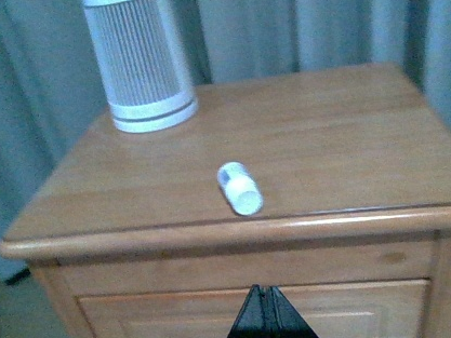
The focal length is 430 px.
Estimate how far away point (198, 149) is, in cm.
53.7
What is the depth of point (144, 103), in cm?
58.5
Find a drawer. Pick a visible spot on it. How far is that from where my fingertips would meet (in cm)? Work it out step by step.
Where the fingertips would meet: at (260, 301), depth ≈ 10.0 cm
Drawer: at (379, 258), depth ≈ 41.6 cm
Forward = object depth − fingertip depth = 41.6 − 10.0 = 31.6 cm
Right of the fingertips ≈ 14.0 cm
Down from the fingertips ≈ 3.0 cm
Straight-line distance = √(forward² + right² + down²) = √(31.6² + 14.0² + 3.0²) = 34.7 cm
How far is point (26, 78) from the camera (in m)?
0.85
